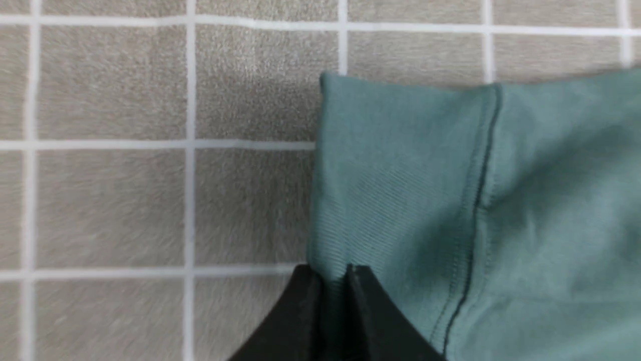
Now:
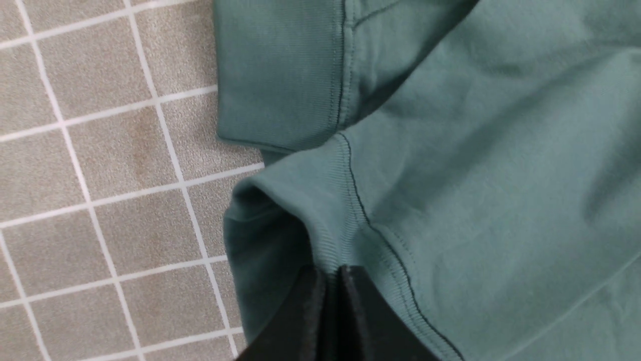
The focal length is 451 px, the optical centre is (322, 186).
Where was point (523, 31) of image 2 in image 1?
out of view
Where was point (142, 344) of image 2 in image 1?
out of view
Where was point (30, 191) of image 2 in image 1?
out of view
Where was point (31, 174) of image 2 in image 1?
out of view
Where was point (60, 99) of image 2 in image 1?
out of view
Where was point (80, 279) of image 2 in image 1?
out of view
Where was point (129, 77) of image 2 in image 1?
out of view
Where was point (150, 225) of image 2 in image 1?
out of view
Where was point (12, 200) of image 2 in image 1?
out of view
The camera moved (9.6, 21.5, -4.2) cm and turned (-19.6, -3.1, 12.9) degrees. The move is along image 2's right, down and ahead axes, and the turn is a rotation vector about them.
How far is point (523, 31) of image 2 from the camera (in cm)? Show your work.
In image 1: out of view, so can't triangulate
Depth by eye ≈ 19.1 cm
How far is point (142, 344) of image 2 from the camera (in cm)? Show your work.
In image 1: out of view, so can't triangulate
Depth by eye ≈ 23.1 cm
